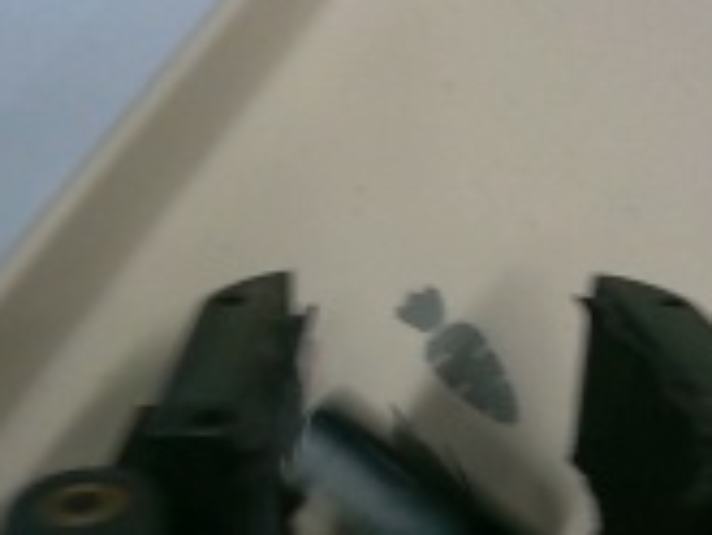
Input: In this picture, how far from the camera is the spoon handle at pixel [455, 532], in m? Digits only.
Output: 0.106
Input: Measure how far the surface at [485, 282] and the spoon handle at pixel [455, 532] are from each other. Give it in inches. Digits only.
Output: 1.3
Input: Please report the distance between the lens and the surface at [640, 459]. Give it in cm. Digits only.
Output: 8.1
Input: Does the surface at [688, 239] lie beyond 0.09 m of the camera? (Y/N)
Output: Y
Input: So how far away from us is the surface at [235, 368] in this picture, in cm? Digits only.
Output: 7.9
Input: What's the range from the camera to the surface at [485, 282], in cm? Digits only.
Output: 12.2
